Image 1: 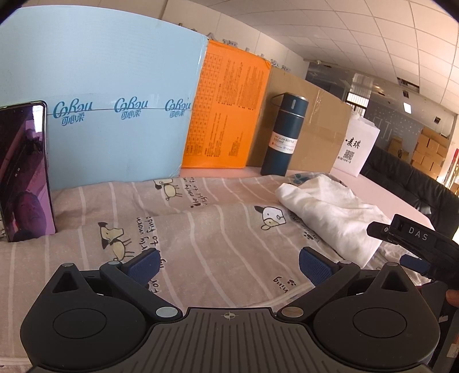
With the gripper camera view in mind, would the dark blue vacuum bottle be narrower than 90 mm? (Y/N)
Y
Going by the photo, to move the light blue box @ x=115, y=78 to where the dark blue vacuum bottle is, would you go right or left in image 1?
right
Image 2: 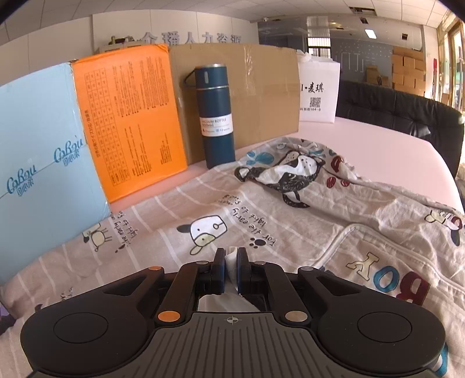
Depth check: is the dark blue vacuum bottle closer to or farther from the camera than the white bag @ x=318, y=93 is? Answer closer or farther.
closer
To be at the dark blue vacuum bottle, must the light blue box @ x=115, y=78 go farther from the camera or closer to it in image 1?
farther
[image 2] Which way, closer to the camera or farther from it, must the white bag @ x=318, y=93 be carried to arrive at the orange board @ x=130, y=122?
closer
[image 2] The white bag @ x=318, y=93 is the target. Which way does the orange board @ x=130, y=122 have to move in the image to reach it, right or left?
right
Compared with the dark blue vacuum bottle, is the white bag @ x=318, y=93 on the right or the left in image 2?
right
